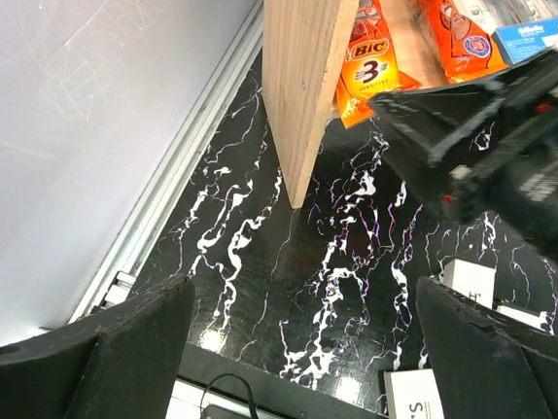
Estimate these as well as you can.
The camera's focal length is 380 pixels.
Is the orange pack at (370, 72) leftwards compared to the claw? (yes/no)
No
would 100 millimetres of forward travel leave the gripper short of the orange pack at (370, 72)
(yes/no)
Yes
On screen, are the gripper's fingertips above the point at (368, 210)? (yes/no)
No
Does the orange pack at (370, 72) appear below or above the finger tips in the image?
Above
